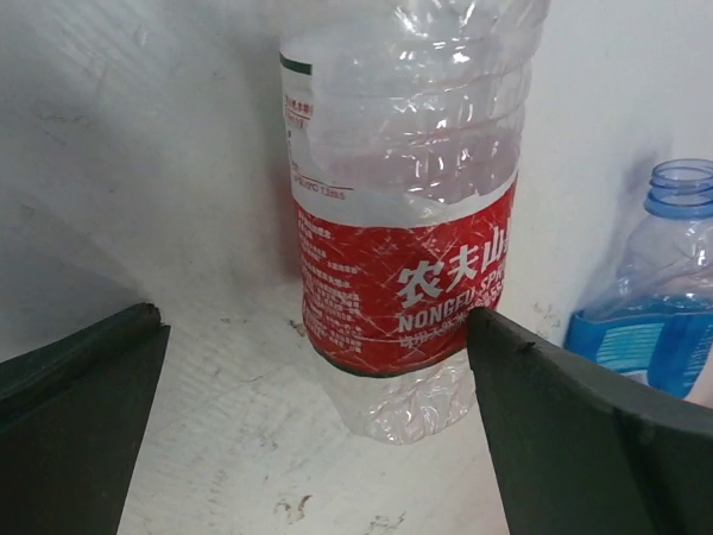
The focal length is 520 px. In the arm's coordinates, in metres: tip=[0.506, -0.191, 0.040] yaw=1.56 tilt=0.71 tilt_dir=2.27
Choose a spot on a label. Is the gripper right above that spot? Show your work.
Label: pixel (402, 264)
Where the gripper would land: (309, 314)
Error right in the picture: about 0.011 m
Error up in the picture: about 0.024 m
Picture right, in the arm's axes = (cos(yaw), sin(yaw)) = (cos(1.56), sin(1.56)) = (0.011, 1.000)
Picture up, in the arm's axes = (-sin(yaw), cos(yaw)) = (-1.000, 0.011)
Move = error right * picture right + error up * picture up = 0.011 * (0.011, 1.000) + 0.024 * (-1.000, 0.011) = (-0.024, 0.011) m
Target = tip + move = (0.506, -0.191) + (-0.024, 0.011) = (0.482, -0.180) m
Distance to move = sqrt((-0.024)^2 + 0.011^2) = 0.026 m
Lined up (within 0.02 m)? 0.026 >= 0.02, so no
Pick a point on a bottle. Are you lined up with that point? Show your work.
Bottle: pixel (643, 332)
Where the gripper would land: (309, 314)
Error right in the picture: about 0.212 m
Error up in the picture: about -0.081 m
Picture right, in the arm's axes = (cos(yaw), sin(yaw)) = (cos(1.56), sin(1.56)) = (0.011, 1.000)
Picture up, in the arm's axes = (-sin(yaw), cos(yaw)) = (-1.000, 0.011)
Move = error right * picture right + error up * picture up = 0.212 * (0.011, 1.000) + (-0.081) * (-1.000, 0.011) = (0.083, 0.211) m
Target = tip + move = (0.506, -0.191) + (0.083, 0.211) = (0.589, 0.020) m
Distance to move = sqrt(0.083^2 + 0.211^2) = 0.227 m
Lined up (within 0.02 m)? 0.227 >= 0.02, so no
